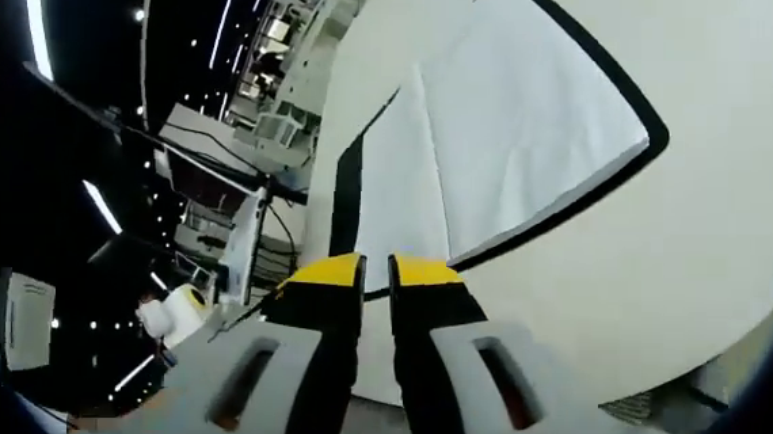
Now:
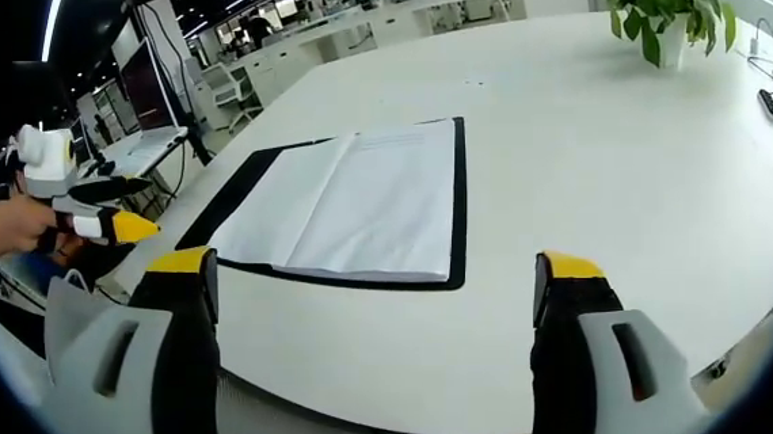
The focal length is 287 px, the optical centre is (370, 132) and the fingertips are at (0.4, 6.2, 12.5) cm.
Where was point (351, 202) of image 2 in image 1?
[473, 131]
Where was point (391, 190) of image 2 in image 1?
[505, 85]
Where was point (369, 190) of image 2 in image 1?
[481, 103]
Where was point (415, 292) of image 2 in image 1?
[626, 182]
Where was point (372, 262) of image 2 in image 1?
[553, 185]
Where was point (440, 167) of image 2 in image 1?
[534, 23]
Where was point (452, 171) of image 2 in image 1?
[548, 17]
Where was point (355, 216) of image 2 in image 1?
[491, 146]
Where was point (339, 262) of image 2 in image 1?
[514, 212]
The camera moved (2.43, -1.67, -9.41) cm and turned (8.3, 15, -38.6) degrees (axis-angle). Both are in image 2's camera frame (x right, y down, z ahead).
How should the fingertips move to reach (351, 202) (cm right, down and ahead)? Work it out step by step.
In image 1: (473, 131)
Lens distortion: too large to triangulate
Estimated depth ≈ 36.7 cm
Right of the camera ≈ -2.5 cm
Down from the camera ≈ 9.3 cm
From the fingertips = (right, down, depth) − fingertips = (-2.5, 9.3, 36.7) − (0.4, 6.2, 12.5) = (-2.9, 3.1, 24.2) cm
Between the fingers? no
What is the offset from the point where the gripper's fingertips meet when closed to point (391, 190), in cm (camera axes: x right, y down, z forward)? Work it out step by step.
In image 1: (505, 85)
Lens distortion: too large to triangulate
Estimated depth ≈ 36.3 cm
Right of the camera ≈ 2.6 cm
Down from the camera ≈ 7.5 cm
From the fingertips = (right, down, depth) − fingertips = (2.6, 7.5, 36.3) − (0.4, 6.2, 12.5) = (2.2, 1.3, 23.8) cm
Between the fingers? no
